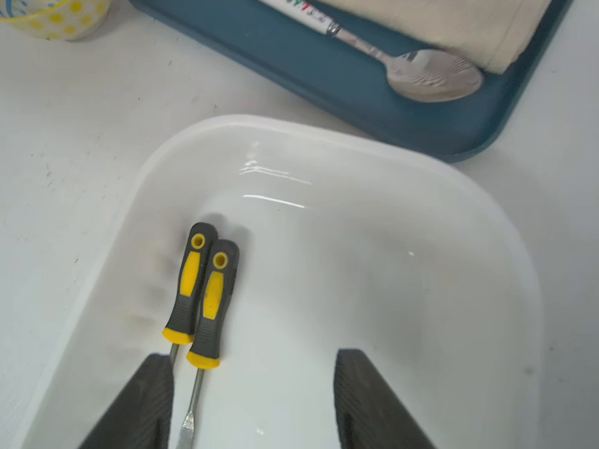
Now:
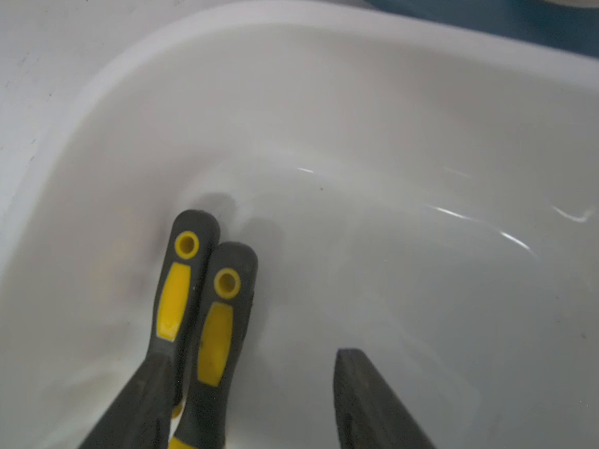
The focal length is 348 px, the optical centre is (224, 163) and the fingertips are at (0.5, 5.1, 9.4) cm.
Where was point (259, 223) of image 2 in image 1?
[241, 230]
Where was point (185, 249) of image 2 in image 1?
[197, 243]
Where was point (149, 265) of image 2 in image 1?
[176, 254]
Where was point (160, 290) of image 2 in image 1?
[182, 269]
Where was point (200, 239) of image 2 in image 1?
[206, 238]
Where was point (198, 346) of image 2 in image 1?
[203, 297]
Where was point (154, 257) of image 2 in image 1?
[178, 249]
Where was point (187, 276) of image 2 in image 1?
[198, 259]
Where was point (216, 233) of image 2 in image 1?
[215, 235]
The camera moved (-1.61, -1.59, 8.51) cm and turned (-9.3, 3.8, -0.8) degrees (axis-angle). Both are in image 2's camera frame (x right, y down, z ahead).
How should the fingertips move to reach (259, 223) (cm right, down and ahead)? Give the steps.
Same point in image 1: (241, 230)
Lens distortion: small, but non-square pixels can throw off triangulation
Depth ≈ 12.6 cm
Right of the camera ≈ 1.3 cm
Down from the camera ≈ 2.0 cm
From the fingertips = (right, down, depth) - fingertips = (1.3, 2.0, 12.6) - (0.5, 5.1, 9.4) = (0.8, -3.1, 3.2) cm
Is that point where the fingertips would close? no
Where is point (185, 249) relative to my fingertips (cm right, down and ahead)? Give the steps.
Same point in image 1: (197, 243)
Lens distortion: small
Without the rotation = (197, 243) rotated by (9.3, -3.8, 0.8) degrees = (174, 185)
Disparity in y = 185 - 249 = -64 px
Pixels from centre = 185 - 163 = 22 px
Depth = (focal length * move down - pixels from centre * move ahead) / disparity = (348 * (-1.59) - 22 * 8.51) / (-64) = (-553.32 - 187.22) / (-64) = -740.54 / (-64) = 11.6 cm
Right of the camera ≈ -1.3 cm
Down from the camera ≈ 2.7 cm
From the fingertips = (right, down, depth) - fingertips = (-1.3, 2.7, 11.6) - (0.5, 5.1, 9.4) = (-1.8, -2.4, 2.2) cm
Is that point where the fingertips would close? no
